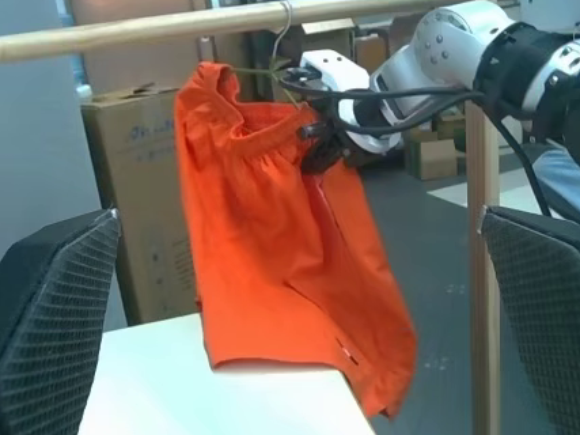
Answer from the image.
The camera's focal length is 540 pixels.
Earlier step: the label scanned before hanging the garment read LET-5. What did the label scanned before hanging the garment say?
LET-5
Quick one: depth of pixel (266,326)? Answer in centimeters. Return JSON.
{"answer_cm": 51.2}
For this image, determine the depth of the wooden rail at (97,33). Answer in centimeters. Return JSON.
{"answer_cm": 45.6}
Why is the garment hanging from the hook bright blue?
It's orange, not blue.
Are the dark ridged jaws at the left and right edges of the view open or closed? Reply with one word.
Open
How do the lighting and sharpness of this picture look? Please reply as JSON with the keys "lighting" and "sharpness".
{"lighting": "bright indoor light, with the white surface washed out", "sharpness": "slightly soft"}
